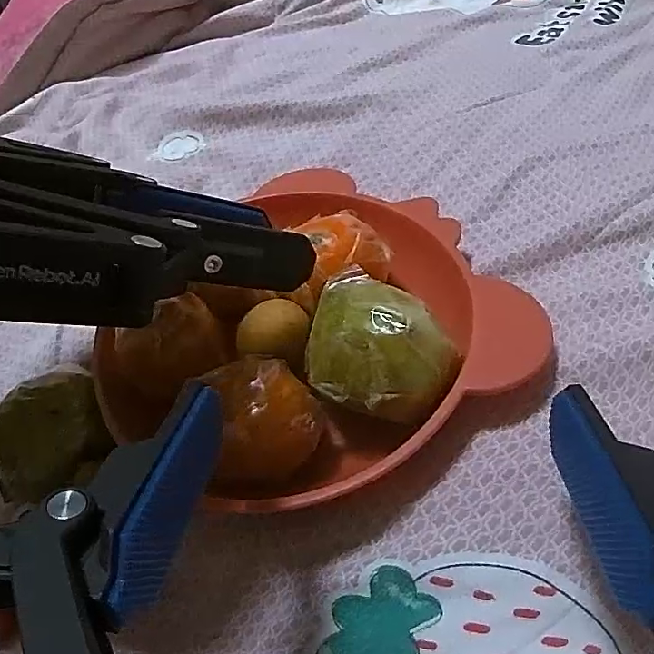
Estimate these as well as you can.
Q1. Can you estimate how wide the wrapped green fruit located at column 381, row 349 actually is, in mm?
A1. approx. 44 millimetres

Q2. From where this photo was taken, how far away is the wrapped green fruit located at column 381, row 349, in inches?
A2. approx. 5.8 inches

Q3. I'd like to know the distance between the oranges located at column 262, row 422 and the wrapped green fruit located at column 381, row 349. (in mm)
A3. approx. 40 millimetres

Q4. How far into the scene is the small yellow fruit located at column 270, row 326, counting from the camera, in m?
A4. approx. 0.182 metres

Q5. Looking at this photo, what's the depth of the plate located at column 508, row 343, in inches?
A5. approx. 6.3 inches

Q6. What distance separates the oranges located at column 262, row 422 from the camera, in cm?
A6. approx. 14.8 centimetres

